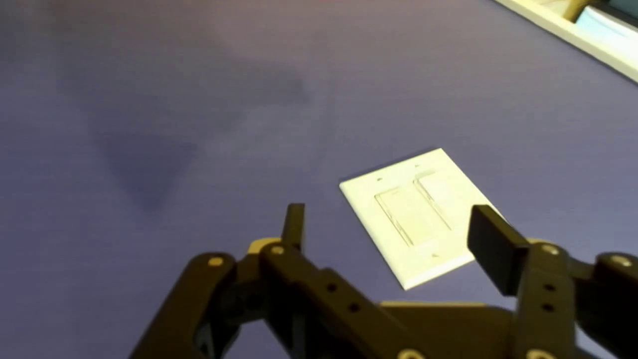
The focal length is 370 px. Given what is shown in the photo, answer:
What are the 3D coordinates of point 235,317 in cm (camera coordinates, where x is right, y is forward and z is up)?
(-2.7, 11.4, -4.2)

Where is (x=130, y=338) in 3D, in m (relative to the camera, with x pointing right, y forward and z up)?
(-0.145, 0.277, -0.119)

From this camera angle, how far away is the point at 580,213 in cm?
35.3

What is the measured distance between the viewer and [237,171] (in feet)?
1.260

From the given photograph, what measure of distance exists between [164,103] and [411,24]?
383mm

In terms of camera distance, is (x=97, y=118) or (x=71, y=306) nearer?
(x=71, y=306)

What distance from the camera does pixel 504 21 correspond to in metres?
0.580

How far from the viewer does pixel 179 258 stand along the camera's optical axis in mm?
320

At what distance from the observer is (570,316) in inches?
3.27

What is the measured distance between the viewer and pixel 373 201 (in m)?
0.359

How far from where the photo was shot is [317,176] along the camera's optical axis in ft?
1.253

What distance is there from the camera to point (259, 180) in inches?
14.85

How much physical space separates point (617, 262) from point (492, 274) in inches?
1.60

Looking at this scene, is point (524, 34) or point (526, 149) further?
point (524, 34)

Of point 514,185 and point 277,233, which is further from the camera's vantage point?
point 514,185

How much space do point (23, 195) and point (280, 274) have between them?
373 mm

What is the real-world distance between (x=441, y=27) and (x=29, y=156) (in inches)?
22.19

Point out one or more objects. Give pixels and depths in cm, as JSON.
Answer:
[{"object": "switch plate", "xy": [418, 212], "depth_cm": 35.1}]
